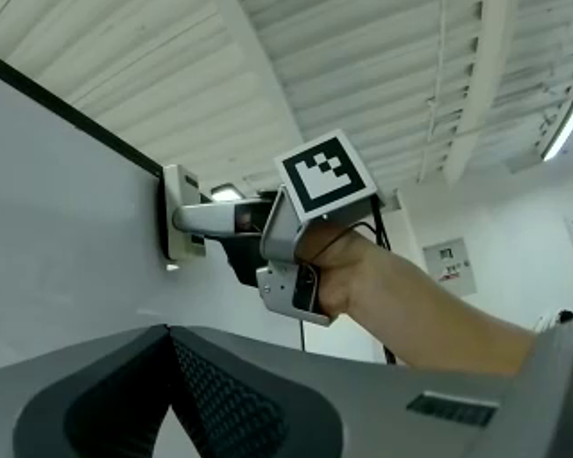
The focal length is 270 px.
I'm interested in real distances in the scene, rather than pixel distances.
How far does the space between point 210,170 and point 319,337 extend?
2.271 m

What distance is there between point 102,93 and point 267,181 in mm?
1831

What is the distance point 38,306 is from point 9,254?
4.9 cm

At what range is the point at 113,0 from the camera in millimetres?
846

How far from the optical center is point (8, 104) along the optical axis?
134 millimetres

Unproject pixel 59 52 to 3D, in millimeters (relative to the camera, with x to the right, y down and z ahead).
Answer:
(-1207, -1013, 959)

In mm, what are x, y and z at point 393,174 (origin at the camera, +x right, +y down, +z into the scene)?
(1224, -577, 3221)

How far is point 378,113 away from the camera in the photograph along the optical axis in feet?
7.180

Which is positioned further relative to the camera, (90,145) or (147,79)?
(147,79)

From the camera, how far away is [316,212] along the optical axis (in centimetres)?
22.9

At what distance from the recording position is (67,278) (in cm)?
18.3

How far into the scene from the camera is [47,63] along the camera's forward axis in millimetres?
979

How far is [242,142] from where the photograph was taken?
7.107ft

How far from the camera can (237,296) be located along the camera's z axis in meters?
0.473

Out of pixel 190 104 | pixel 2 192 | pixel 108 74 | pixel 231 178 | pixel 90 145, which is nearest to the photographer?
pixel 2 192

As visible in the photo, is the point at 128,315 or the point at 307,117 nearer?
the point at 128,315

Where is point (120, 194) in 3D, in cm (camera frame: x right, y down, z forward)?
(-18.0, -3.6, 26.1)

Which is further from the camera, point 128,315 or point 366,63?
point 366,63

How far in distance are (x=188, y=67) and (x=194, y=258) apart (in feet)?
4.982

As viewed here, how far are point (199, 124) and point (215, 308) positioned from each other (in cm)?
179.0

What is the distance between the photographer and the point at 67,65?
1052 mm

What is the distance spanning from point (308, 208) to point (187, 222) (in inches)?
4.93

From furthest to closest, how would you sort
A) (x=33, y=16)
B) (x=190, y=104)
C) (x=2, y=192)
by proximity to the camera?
(x=190, y=104)
(x=33, y=16)
(x=2, y=192)
